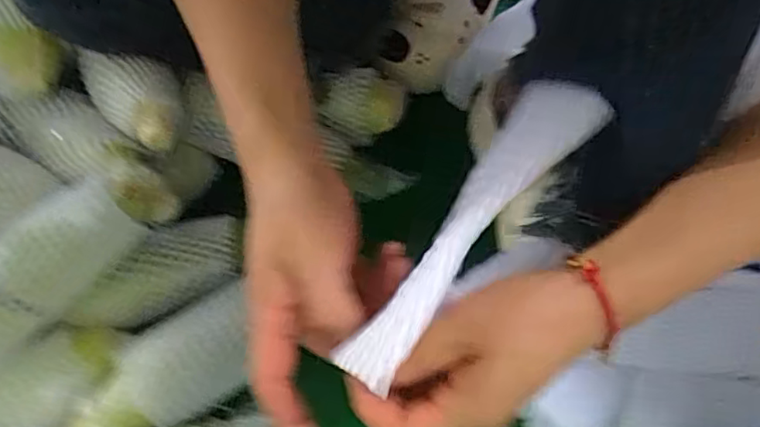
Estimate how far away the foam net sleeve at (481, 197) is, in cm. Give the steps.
Endpoints: (583, 85), (349, 373)
Real size ≈ 17.8 cm
Size in the image = √((583 − 349)² + (373 − 85)²) = 371 px
Focal length ≈ 610 px
Depth = focal length × real size ÷ size in the image = 610 × 17.8 ÷ 371 = 29.3 cm
